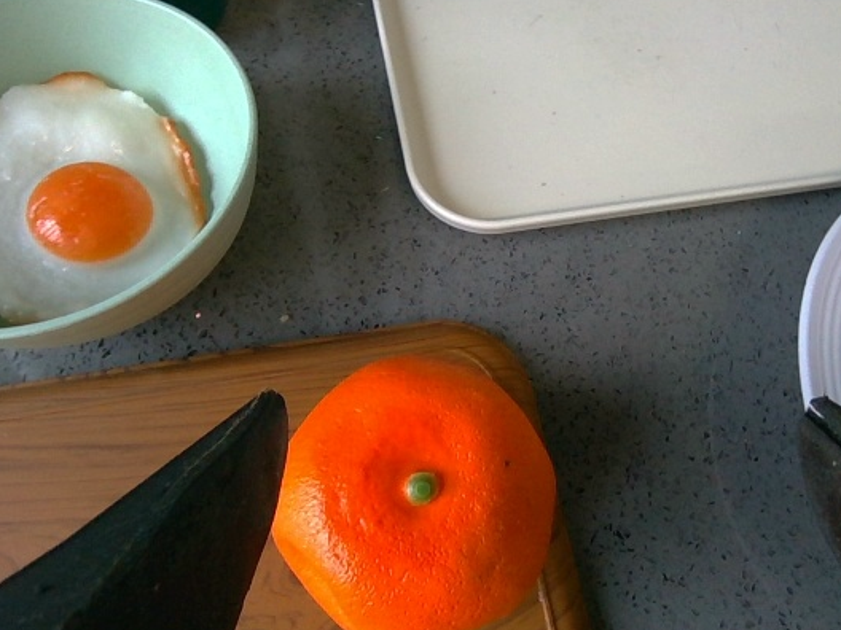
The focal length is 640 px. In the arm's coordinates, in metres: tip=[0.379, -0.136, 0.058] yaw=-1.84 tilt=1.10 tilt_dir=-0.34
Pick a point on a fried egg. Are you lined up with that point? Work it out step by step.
Fried egg: at (83, 199)
Going straight down, the gripper lands at: (478, 502)
Error right in the image ~ -0.132 m
Error up in the image ~ 0.101 m
Image right, in the arm's axes = (cos(yaw), sin(yaw)) = (cos(-1.84), sin(-1.84)) = (-0.266, -0.964)
Image up, in the arm's axes = (-sin(yaw), cos(yaw)) = (0.964, -0.266)
Move = error right * image right + error up * image up = -0.132 * (-0.266, -0.964) + 0.101 * (0.964, -0.266) = (0.132, 0.100) m
Target = tip + move = (0.379, -0.136) + (0.132, 0.100) = (0.511, -0.036) m
Distance to move = sqrt(0.132**2 + 0.100**2) = 0.166 m
Lined up (within 0.02 m)? 0.166 >= 0.02, so no
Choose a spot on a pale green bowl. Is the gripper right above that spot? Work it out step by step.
Pale green bowl: at (225, 97)
Going straight down, the gripper lands at: (478, 502)
Error right in the image ~ -0.089 m
Error up in the image ~ 0.137 m
Image right, in the arm's axes = (cos(yaw), sin(yaw)) = (cos(-1.84), sin(-1.84)) = (-0.266, -0.964)
Image up, in the arm's axes = (-sin(yaw), cos(yaw)) = (0.964, -0.266)
Move = error right * image right + error up * image up = -0.089 * (-0.266, -0.964) + 0.137 * (0.964, -0.266) = (0.156, 0.049) m
Target = tip + move = (0.379, -0.136) + (0.156, 0.049) = (0.535, -0.087) m
Distance to move = sqrt(0.156**2 + 0.049**2) = 0.164 m
Lined up (within 0.02 m)? 0.164 >= 0.02, so no
